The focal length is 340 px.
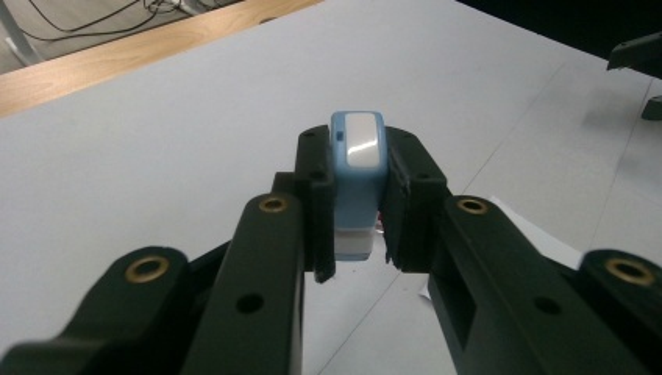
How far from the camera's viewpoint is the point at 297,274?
6.0 cm

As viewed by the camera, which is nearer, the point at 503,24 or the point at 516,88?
the point at 516,88

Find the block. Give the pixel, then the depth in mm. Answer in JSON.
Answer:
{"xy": [358, 167], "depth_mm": 99}

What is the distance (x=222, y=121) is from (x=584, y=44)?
623 millimetres

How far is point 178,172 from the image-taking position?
0.24m

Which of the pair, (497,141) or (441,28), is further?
(441,28)

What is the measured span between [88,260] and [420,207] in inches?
7.60

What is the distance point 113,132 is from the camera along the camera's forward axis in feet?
0.83

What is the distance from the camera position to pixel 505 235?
68 millimetres

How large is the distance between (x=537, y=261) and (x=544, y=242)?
0.21m

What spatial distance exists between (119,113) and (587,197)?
0.38 meters

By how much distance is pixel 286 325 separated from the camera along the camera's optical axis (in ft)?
0.16

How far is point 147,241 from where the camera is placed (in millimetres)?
200

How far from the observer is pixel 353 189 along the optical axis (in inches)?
4.01

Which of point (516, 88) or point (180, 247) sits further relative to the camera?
point (516, 88)

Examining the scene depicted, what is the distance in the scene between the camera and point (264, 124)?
0.28m

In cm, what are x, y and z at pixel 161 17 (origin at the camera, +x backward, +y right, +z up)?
(-169.9, -85.7, 85.8)

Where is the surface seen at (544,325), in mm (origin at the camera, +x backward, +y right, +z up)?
(-49, 31, -20)
